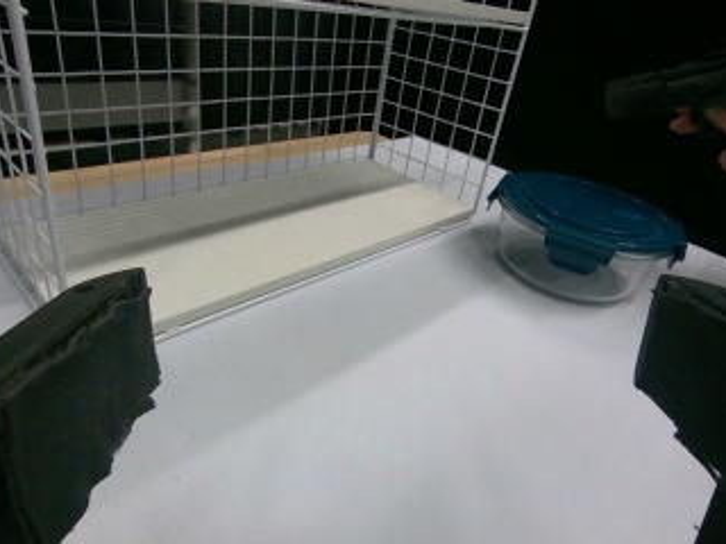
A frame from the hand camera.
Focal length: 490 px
- depth of the dark blue clip lid
Use a full sentence.
- Measured from the camera, the dark blue clip lid is 37.8 centimetres away.
